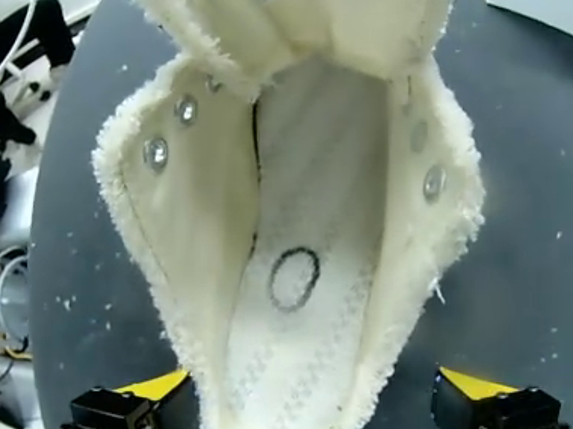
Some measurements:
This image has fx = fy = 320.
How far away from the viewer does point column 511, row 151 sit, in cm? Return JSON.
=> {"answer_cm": 16.9}
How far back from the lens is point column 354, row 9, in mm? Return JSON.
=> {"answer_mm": 89}
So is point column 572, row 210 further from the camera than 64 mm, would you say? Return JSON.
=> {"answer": true}
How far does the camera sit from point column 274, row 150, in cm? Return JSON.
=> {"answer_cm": 17.7}
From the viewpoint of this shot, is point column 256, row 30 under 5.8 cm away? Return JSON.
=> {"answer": false}
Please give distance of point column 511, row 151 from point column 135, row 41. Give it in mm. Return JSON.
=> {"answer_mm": 294}
